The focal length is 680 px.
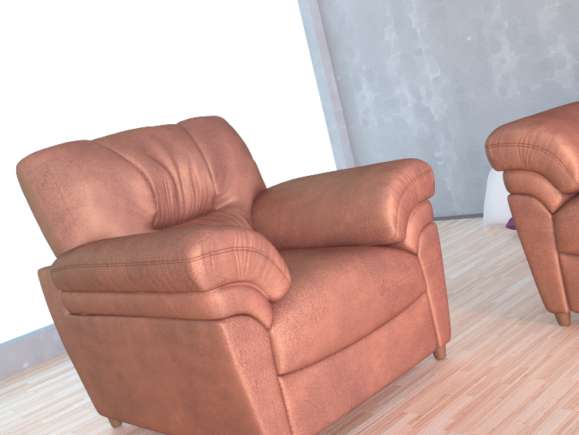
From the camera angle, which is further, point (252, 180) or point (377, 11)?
point (377, 11)

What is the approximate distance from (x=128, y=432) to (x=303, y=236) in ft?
2.68

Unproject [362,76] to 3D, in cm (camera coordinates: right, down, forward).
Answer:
(50, -95, 461)

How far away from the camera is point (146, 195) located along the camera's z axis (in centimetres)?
213

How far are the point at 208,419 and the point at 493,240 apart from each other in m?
2.24

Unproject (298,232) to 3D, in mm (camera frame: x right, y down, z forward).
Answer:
(30, 48, 2198)

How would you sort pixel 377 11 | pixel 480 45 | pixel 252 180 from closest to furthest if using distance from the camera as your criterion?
1. pixel 252 180
2. pixel 480 45
3. pixel 377 11

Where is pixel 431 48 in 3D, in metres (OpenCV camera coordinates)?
(0.87, -1.04, 4.18)

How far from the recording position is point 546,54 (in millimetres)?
3692

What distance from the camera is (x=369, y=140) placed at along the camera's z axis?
4711 mm

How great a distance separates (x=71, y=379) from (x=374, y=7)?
293 centimetres

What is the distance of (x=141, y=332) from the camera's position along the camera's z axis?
177 centimetres

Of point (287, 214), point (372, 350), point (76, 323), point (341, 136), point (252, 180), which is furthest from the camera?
point (341, 136)

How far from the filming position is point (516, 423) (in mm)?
1616

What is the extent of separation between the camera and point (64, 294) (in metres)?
2.00

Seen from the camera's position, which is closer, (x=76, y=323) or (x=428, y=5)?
(x=76, y=323)

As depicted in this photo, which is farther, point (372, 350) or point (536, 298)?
point (536, 298)

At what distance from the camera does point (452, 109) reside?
4.19 meters

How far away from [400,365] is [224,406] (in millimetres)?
553

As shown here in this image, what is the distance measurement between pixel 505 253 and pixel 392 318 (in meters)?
1.49

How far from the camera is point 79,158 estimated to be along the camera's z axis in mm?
2092

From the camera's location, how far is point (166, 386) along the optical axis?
1787 millimetres

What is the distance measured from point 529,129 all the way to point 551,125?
0.07 metres
